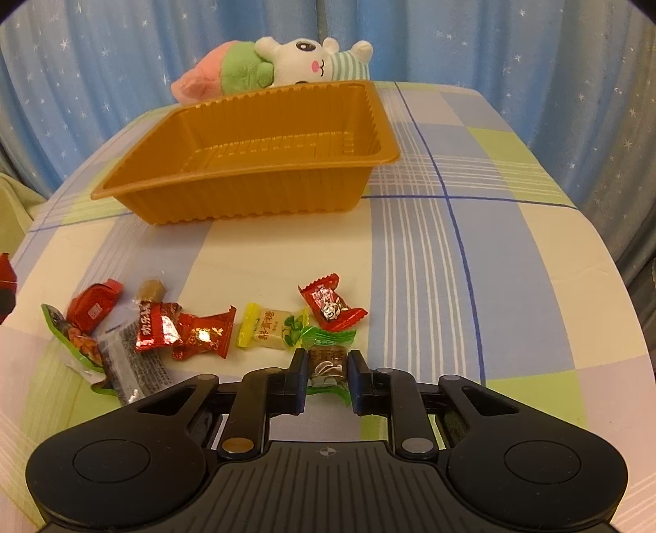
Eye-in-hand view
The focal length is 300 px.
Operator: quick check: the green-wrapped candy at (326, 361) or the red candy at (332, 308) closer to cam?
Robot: That's the green-wrapped candy.
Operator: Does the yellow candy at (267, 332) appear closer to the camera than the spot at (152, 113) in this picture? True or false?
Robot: True
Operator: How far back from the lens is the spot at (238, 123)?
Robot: The depth is 13.8 inches.
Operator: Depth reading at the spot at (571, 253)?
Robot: That's 8.4 inches.
